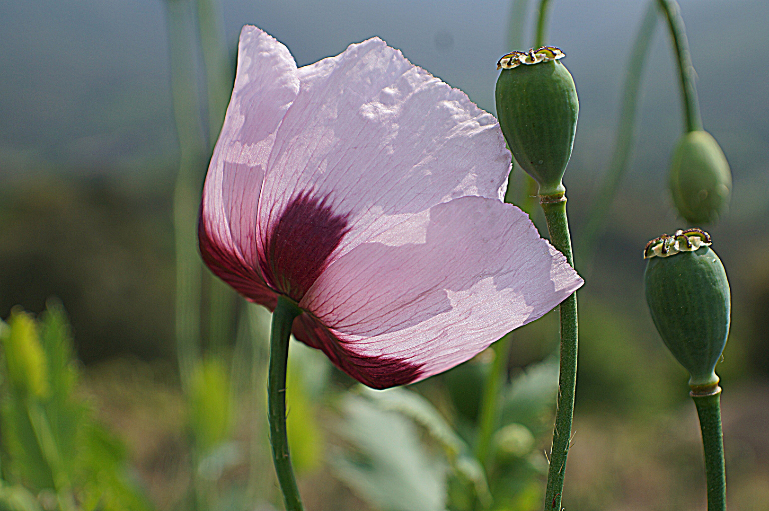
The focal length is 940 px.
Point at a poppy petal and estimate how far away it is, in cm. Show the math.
Position in the image: (437, 291)
Endpoints: (301, 335), (552, 247)
Size in pixels = √((552 − 301)² + (335 − 247)²) = 266 px
Real size ≈ 5.9 cm
Depth = focal length × real size ÷ size in pixels = 940 × 5.9 ÷ 266 = 20.8 cm
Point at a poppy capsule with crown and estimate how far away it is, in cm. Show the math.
Position in the image: (690, 302)
Endpoints: (676, 231), (707, 391)
Size in pixels = √((707 − 676)² + (391 − 231)²) = 163 px
Real size ≈ 3.7 cm
Depth = focal length × real size ÷ size in pixels = 940 × 3.7 ÷ 163 = 21.3 cm
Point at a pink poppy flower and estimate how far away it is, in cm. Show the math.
Position in the image: (371, 210)
Endpoints: (235, 91), (509, 330)
Size in pixels = √((509 − 235)² + (330 − 91)²) = 364 px
Real size ≈ 8.2 cm
Depth = focal length × real size ÷ size in pixels = 940 × 8.2 ÷ 364 = 21.2 cm
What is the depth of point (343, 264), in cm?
21.5
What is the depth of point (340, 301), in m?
0.217
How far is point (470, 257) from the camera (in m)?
0.202
